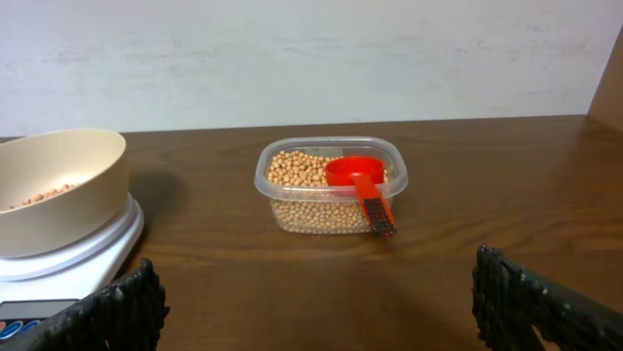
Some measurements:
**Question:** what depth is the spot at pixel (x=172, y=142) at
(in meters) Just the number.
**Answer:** 0.569

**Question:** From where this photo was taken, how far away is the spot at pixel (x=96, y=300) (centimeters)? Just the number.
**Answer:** 7.4

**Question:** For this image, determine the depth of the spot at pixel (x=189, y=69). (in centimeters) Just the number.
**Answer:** 55.2

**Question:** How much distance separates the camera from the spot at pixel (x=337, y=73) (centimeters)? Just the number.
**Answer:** 56.1

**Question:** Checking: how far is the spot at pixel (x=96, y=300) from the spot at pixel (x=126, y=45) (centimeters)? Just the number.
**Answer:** 58.0

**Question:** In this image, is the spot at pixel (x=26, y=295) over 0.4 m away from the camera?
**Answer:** No.

